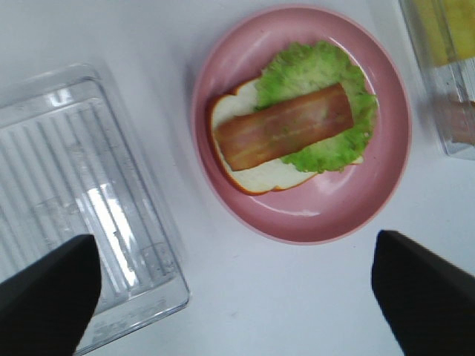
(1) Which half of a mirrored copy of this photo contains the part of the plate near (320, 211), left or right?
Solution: left
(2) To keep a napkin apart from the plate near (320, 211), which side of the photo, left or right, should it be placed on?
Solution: left
